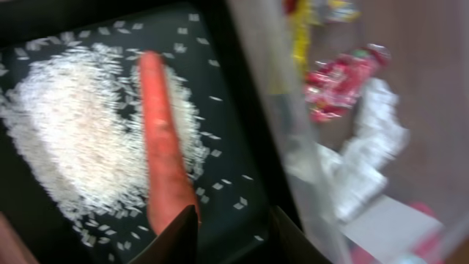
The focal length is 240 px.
Q: Is the orange carrot left or right of the robot hand?
A: Easy: left.
Q: In the approach direction, what's the distance between the fingertips and the orange carrot? Measure in inches.
A: It's 2.8 inches.
